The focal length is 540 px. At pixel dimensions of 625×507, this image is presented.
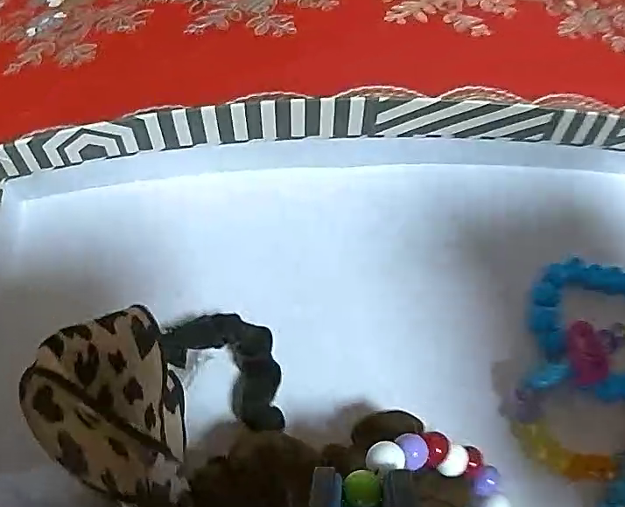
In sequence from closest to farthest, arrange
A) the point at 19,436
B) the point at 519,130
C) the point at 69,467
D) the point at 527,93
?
the point at 69,467 → the point at 19,436 → the point at 519,130 → the point at 527,93

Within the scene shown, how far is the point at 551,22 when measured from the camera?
0.278m

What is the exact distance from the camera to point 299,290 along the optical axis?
0.601 feet

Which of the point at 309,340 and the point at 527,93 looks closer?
the point at 309,340

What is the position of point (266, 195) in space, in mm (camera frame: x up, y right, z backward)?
(22, -17, -202)

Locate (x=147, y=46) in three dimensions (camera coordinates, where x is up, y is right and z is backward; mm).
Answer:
(108, -84, -254)

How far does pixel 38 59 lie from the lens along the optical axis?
0.255 metres

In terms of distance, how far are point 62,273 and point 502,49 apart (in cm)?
23.3

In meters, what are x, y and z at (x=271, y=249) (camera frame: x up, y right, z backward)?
(0.002, -0.014, -0.191)

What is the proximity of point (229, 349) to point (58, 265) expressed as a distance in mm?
76

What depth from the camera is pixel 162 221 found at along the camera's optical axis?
0.645ft

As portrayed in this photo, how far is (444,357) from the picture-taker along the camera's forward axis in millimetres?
172

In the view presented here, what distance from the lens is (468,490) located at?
0.456 feet

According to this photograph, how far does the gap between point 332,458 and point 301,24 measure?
0.694 feet

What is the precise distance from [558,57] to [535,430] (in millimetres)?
206

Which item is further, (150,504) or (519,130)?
(519,130)

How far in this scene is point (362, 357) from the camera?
0.171 m

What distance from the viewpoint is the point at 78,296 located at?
0.182 metres

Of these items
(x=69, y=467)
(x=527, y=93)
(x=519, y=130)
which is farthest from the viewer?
(x=527, y=93)

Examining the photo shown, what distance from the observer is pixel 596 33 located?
278 mm

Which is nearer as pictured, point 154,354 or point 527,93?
point 154,354

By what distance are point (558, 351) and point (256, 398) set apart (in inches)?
4.01

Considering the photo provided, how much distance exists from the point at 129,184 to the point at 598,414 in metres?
0.194
